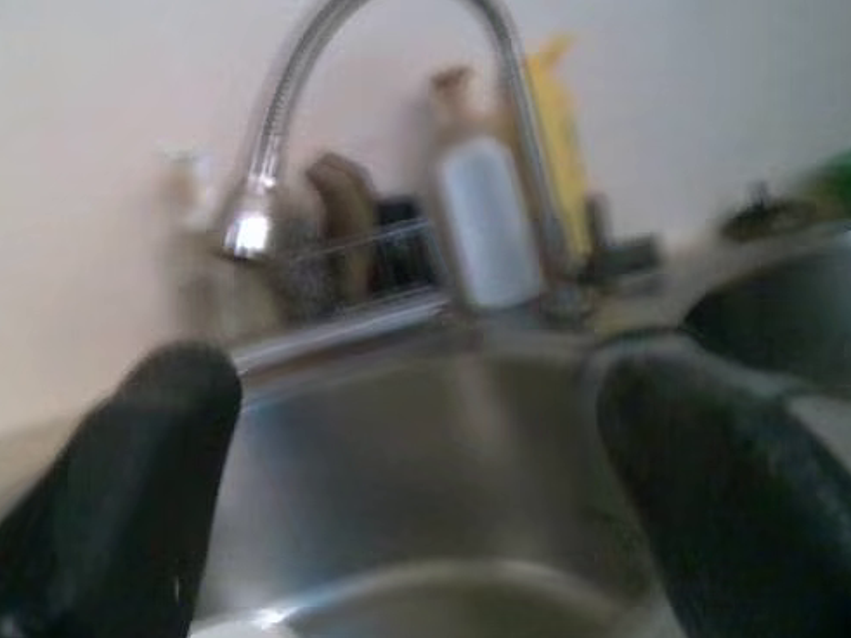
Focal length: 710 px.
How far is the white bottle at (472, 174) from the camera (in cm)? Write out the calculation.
Physical span: about 18.9 cm
Endpoints: (447, 72), (505, 306)
Span in pixels = sqrt((505 - 447)^2 + (306 - 72)^2) = 241 px
Depth = focal length * physical span / span in pixels = 710 * 18.9 / 241 = 55.7 cm
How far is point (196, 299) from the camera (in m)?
0.564
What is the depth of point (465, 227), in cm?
55.6
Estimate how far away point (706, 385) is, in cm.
7.9
